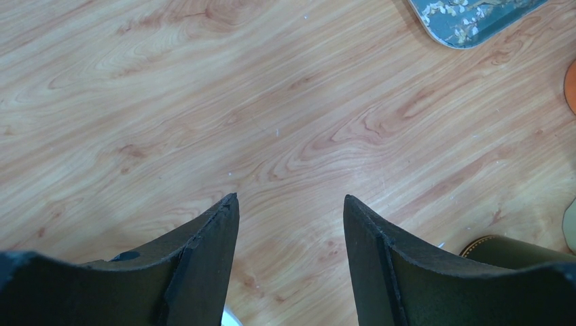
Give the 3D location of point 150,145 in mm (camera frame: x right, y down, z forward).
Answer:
(-142, -21, 290)

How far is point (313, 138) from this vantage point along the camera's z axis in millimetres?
309

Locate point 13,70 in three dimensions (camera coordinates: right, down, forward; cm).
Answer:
(-26.6, -9.1, 27.7)

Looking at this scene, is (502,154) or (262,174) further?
(502,154)

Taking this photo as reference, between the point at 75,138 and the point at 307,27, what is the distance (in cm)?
25.7

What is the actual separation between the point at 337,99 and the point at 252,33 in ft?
0.365

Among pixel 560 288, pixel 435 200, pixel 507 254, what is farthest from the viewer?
pixel 435 200

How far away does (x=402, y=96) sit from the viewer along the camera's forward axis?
1.048 ft

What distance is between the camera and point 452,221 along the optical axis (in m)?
0.325

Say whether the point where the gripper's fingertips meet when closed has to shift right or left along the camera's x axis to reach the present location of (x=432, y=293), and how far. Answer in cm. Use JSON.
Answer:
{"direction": "right", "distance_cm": 2.8}

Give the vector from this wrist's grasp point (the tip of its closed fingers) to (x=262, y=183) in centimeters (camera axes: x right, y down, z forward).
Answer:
(-3.0, 0.1, 15.3)

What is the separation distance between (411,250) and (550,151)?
0.374 metres

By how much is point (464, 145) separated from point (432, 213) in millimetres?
85

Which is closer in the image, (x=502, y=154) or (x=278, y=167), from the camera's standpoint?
(x=278, y=167)

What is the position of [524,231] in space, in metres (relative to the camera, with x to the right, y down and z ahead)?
(0.266, 0.076, 0.335)

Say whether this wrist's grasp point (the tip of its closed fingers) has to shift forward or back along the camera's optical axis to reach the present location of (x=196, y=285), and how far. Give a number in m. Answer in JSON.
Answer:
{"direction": "back", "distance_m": 0.068}

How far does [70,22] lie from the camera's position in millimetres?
282

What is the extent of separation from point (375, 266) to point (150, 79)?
286 millimetres

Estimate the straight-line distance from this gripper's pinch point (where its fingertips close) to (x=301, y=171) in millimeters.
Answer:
158

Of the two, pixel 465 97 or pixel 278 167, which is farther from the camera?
pixel 465 97

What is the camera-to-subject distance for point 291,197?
30.6 cm

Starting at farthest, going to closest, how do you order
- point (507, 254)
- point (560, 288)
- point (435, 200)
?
point (435, 200), point (507, 254), point (560, 288)

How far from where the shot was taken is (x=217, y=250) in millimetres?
102

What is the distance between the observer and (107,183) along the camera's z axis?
0.938ft

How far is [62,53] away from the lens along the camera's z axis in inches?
11.08

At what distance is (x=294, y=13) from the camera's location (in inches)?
12.07

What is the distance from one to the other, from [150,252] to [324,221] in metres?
0.246
